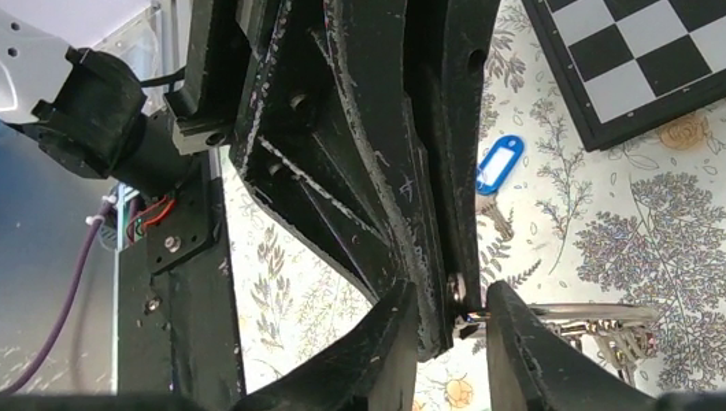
The z-distance from the camera to point column 163, row 322 is fifty-two centimetres.
In camera coordinates, point column 651, row 114 has a depth of thirty-four centimetres.
The straight-line distance between point column 597, row 230 and point column 706, row 39 is fourteen centimetres.
